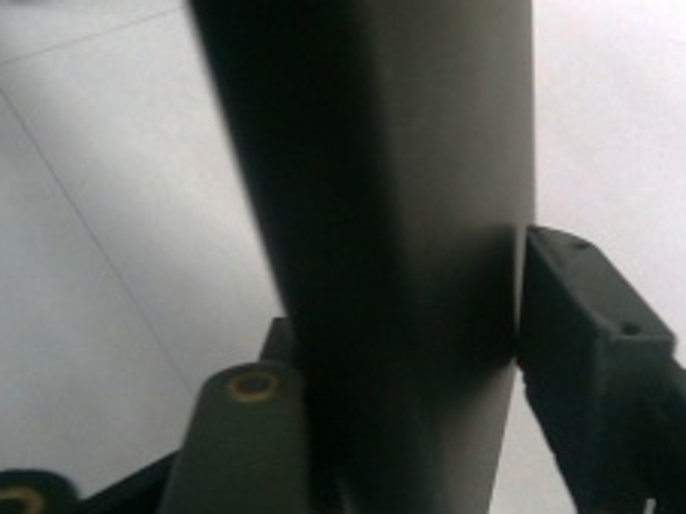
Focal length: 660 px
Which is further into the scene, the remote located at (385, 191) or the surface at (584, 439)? surface at (584, 439)
